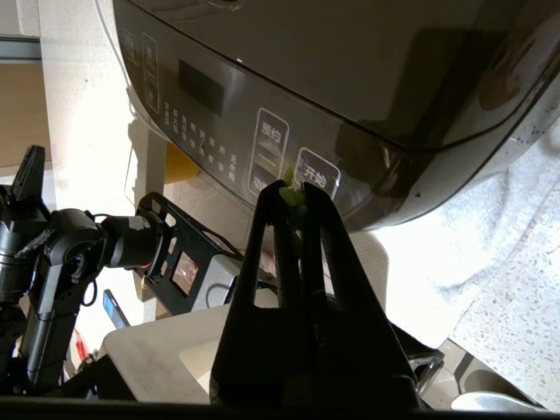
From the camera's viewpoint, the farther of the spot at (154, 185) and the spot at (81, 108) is the spot at (81, 108).
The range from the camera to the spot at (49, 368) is 56.6 cm.
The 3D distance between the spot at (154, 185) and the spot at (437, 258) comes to 54.4 cm.
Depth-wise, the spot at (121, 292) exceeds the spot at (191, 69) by 74.0 cm.
